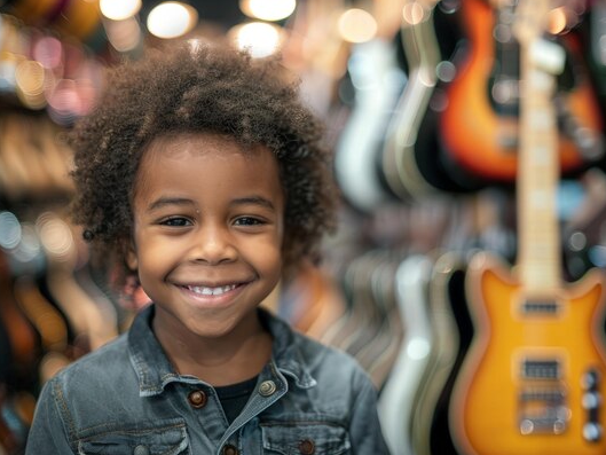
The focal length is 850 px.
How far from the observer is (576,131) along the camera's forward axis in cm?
212

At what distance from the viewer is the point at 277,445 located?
131 centimetres

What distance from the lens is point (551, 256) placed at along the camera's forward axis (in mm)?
2089

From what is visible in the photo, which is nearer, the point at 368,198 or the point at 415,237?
the point at 368,198

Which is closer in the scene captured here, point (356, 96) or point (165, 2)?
point (356, 96)

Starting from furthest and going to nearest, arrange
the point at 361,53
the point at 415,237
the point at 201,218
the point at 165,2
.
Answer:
the point at 165,2 > the point at 415,237 > the point at 361,53 > the point at 201,218

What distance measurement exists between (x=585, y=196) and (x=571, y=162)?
0.58 meters

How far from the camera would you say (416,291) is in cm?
228

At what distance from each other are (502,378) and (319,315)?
133 cm

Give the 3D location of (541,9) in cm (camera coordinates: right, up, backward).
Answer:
(60, 55, -215)

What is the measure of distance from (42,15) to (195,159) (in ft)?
6.30

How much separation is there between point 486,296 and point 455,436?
0.34 m

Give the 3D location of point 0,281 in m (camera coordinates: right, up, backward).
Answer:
(-1.06, -0.19, -3.01)

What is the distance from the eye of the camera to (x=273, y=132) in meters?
1.31

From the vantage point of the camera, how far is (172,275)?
1251mm

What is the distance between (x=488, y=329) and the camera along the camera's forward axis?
80.5 inches

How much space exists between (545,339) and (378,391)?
0.52 meters

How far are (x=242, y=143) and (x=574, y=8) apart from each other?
4.46ft

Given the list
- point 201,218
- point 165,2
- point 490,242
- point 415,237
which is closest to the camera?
point 201,218

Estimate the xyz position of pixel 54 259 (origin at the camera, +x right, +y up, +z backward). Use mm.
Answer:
(-1006, -130, -3474)

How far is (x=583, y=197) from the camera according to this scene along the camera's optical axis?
2668mm

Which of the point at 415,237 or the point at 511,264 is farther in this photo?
the point at 415,237

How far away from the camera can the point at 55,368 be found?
311cm
